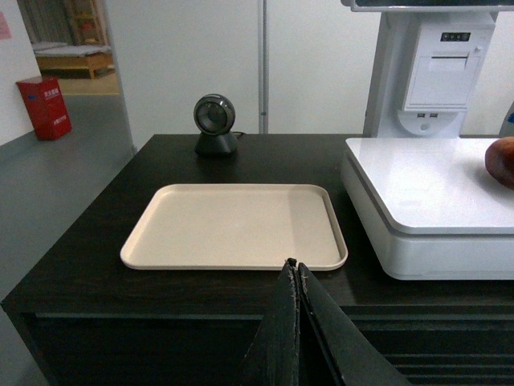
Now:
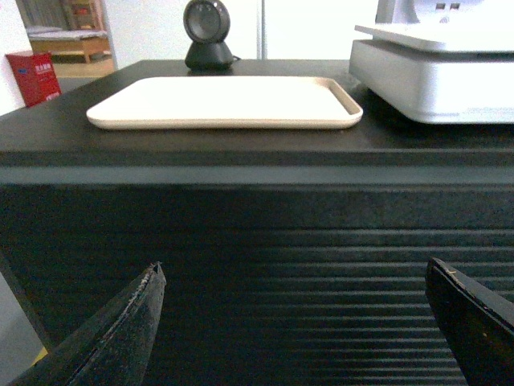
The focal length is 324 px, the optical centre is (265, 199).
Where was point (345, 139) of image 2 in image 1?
[331, 285]
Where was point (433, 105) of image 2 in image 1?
[401, 269]
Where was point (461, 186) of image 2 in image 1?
[424, 329]
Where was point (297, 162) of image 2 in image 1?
hidden
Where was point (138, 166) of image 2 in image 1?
[163, 312]
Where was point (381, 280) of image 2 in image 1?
out of view
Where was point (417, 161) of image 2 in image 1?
[387, 314]
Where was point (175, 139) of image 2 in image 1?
[192, 285]
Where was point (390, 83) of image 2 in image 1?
[370, 227]
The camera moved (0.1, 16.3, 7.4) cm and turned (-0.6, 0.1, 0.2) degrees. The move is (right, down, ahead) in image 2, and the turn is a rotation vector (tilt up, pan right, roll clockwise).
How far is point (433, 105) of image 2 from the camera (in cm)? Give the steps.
Match in image 1: (401, 269)
Lens distortion: small
With the camera's turn undone = (401, 269) rotated by (0.6, -0.1, -0.2) degrees = (400, 265)
Shift in y = 265 − 105 = 160 px
Pixels from centre = 265 − 199 = 66 px
Depth = (focal length × move down − pixels from centre × move ahead) ÷ shift = (324 × 16.3 − 66 × 7.4) ÷ 160 = (5281.2 − 488.4) ÷ 160 = 4792.8 ÷ 160 = 30.0 cm
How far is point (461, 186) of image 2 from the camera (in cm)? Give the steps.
Match in image 1: (424, 329)
Lens distortion: small
With the camera's turn undone = (424, 329) rotated by (0.6, -0.1, -0.2) degrees = (423, 324)
Shift in y = 324 − 186 = 138 px
Pixels from centre = 324 − 199 = 125 px
Depth = (focal length × move down − pixels from centre × move ahead) ÷ shift = (324 × 16.3 − 125 × 7.4) ÷ 138 = (5281.2 − 925) ÷ 138 = 4356.2 ÷ 138 = 31.6 cm
